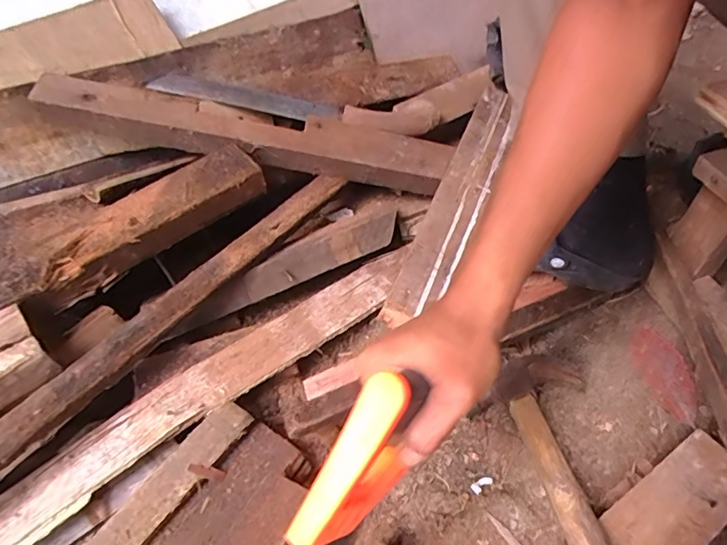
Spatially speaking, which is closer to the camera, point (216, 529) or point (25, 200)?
point (216, 529)

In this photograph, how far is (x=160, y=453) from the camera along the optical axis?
0.489 meters

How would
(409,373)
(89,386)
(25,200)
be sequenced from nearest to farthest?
(409,373), (89,386), (25,200)

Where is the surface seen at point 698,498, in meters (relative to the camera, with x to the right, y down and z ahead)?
(0.285, 0.193, 0.392)

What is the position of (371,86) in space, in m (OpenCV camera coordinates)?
(0.014, -0.272, 0.714)

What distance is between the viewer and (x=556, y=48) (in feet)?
1.025

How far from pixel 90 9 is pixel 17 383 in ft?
1.552

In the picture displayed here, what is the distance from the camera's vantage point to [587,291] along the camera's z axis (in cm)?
55.9

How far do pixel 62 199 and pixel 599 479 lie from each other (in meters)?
0.637

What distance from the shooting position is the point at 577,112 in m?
0.314

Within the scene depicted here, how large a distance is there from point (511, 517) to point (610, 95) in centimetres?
36.3

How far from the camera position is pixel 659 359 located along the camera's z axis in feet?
1.681

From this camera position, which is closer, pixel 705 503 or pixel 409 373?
pixel 409 373

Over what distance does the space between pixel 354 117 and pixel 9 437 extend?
48.8cm

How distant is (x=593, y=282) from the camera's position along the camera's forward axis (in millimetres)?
562

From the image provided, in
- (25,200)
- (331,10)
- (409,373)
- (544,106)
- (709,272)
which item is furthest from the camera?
(331,10)

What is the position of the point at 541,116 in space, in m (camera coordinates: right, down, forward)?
(0.120, -0.105, 0.320)

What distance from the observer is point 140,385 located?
0.514m

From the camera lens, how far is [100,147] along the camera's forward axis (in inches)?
24.42

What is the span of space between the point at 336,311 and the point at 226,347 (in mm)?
122

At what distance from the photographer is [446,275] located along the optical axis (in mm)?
501

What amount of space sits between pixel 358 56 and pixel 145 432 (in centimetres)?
59.7
